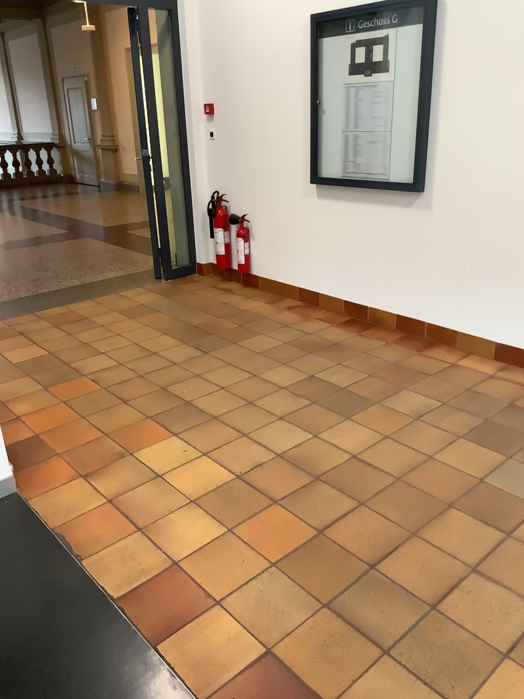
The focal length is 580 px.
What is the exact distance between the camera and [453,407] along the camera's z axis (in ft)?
10.2

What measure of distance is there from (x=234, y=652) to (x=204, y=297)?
351 cm

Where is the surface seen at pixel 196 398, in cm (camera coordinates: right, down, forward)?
(-36, 32, 327)

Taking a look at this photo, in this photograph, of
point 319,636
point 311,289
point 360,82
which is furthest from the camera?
point 311,289

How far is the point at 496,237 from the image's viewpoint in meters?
3.47

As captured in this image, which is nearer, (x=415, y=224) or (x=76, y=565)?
(x=76, y=565)

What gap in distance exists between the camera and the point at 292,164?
4.53 meters

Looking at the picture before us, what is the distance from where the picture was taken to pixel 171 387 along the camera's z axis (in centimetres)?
340

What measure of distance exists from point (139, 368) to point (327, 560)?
6.45ft

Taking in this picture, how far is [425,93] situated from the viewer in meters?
3.55

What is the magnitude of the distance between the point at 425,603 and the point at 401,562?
189mm

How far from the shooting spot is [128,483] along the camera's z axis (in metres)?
2.54

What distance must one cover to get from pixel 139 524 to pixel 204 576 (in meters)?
0.40

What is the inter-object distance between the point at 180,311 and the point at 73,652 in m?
3.14

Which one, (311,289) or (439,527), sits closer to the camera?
(439,527)

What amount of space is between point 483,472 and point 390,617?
37.4 inches

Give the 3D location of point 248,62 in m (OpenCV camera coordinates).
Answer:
(-0.10, -2.21, 4.60)

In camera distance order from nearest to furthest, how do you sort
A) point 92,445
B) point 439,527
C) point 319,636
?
point 319,636 < point 439,527 < point 92,445

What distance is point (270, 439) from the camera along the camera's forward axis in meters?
2.85

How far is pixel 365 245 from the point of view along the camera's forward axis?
4246 mm

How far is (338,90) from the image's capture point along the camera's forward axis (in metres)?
4.01

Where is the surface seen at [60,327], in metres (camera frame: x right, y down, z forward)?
(-1.51, -0.11, 4.38)
